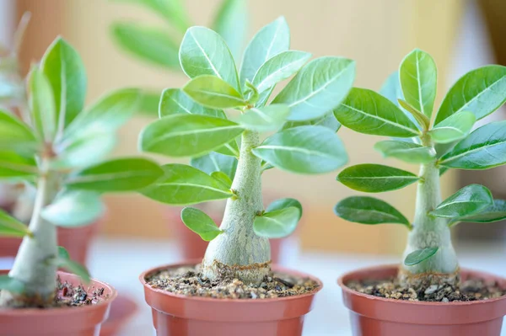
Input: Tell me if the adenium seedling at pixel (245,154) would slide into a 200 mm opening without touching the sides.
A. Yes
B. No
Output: A
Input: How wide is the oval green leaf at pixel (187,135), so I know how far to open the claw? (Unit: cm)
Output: 1.9 cm
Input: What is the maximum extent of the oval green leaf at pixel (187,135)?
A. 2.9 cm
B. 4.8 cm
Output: B
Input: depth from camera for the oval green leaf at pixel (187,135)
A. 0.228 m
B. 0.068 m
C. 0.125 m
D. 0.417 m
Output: D
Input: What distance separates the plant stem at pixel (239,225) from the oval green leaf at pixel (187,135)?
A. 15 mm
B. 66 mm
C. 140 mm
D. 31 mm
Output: B
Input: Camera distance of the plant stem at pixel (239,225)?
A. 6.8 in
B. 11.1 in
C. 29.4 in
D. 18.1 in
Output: D
